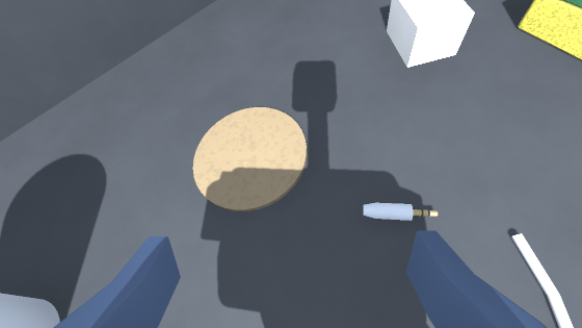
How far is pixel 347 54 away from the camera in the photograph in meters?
0.225

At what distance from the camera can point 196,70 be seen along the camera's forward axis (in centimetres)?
25.1

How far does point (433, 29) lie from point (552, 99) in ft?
0.296

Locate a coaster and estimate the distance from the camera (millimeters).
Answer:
[249,159], 187 millimeters

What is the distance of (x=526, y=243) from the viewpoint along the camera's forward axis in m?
0.132

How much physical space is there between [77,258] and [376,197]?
0.206 m

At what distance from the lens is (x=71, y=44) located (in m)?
0.409

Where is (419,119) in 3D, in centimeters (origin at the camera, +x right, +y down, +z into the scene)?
(9.1, -3.1, 18.2)

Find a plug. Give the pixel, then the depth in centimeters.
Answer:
(395, 211), 14.6 centimeters

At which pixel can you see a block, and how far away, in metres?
(427,22), 0.178 metres

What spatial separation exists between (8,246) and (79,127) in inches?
4.22

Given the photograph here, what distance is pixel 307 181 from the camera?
0.575 ft

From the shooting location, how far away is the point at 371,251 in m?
0.147

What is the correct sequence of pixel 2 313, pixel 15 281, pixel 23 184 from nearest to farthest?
pixel 2 313 → pixel 15 281 → pixel 23 184

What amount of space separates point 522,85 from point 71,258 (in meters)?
0.335

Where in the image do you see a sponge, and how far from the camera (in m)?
[579,17], 0.169 m

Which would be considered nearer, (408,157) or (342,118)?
(408,157)

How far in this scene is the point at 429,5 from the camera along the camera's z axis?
185 mm

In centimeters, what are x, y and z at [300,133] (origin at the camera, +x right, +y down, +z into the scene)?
(0.7, -2.2, 19.0)

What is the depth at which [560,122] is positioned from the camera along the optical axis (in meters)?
0.163

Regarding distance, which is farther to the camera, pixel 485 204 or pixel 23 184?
pixel 23 184
